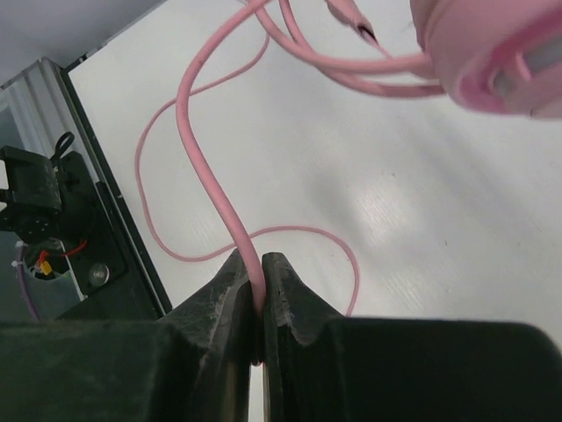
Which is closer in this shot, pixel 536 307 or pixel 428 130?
pixel 536 307

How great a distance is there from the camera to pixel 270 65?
0.49 metres

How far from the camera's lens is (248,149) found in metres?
0.47

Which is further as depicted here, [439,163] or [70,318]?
[70,318]

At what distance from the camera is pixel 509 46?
0.315ft

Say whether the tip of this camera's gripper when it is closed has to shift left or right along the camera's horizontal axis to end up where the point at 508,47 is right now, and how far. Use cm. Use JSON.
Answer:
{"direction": "right", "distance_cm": 6.6}

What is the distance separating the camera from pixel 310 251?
42.9 centimetres

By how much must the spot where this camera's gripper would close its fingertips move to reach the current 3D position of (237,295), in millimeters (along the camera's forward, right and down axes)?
(-56, -2, 3)

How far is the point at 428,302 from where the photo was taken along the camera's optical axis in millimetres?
392

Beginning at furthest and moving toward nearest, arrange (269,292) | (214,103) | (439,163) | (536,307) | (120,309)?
1. (214,103)
2. (120,309)
3. (439,163)
4. (536,307)
5. (269,292)

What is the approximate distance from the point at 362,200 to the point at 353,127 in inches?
3.52

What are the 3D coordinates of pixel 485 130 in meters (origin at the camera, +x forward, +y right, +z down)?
(0.417, 0.221, -0.087)

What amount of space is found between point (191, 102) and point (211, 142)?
2.74 inches

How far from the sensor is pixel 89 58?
1.858 feet

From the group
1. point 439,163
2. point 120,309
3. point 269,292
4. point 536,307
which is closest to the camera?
point 269,292

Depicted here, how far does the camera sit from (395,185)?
1.395ft

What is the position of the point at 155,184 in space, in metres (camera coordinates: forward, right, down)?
(0.492, -0.165, -0.035)

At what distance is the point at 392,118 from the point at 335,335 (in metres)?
0.44

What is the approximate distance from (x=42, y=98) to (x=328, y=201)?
0.47m

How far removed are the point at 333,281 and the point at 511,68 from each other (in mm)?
336

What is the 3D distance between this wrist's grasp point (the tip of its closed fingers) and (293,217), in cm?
29.4

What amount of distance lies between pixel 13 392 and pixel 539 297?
1.450 feet

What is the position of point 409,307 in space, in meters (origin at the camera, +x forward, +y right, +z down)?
(0.395, 0.132, 0.099)

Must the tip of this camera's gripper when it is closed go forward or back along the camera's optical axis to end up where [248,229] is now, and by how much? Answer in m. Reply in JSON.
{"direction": "forward", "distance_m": 0.302}

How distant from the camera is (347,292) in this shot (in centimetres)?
41.2

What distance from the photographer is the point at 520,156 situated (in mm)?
404
